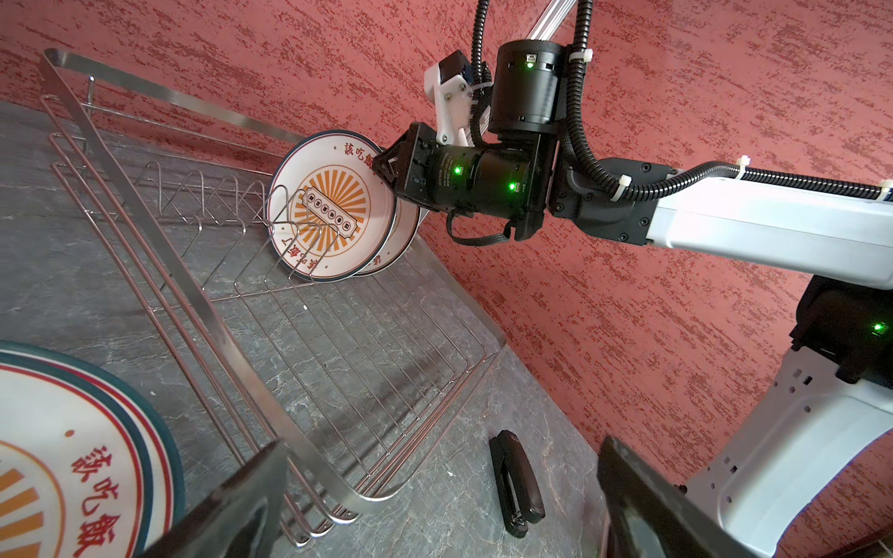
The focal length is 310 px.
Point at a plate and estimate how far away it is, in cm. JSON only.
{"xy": [330, 210], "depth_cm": 40.1}
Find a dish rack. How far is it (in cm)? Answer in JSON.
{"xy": [349, 367], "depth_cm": 36.2}
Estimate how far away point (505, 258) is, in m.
0.803
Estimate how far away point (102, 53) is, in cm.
35.5
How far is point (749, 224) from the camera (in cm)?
22.6
